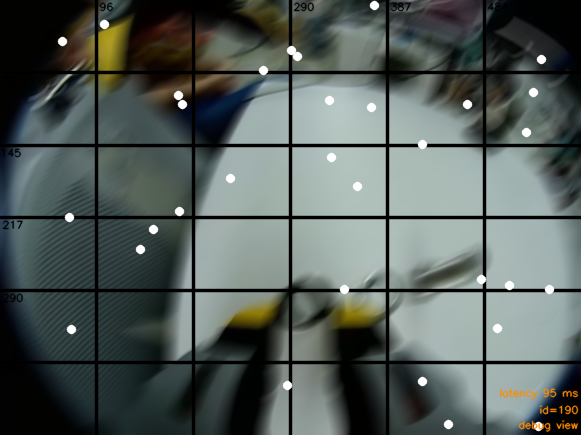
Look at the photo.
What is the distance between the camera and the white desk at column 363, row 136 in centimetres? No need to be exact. 21 cm
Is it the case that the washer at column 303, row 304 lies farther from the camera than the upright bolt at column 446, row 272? yes
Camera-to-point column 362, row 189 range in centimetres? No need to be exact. 17 cm
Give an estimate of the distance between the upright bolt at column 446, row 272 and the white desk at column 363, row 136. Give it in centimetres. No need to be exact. 18 cm
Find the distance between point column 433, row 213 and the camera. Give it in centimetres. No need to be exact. 16 cm
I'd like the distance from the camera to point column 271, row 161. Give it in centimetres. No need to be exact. 19 cm
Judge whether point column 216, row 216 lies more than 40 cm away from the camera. no
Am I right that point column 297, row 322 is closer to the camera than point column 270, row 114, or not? yes
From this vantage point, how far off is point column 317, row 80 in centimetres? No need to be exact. 26 cm
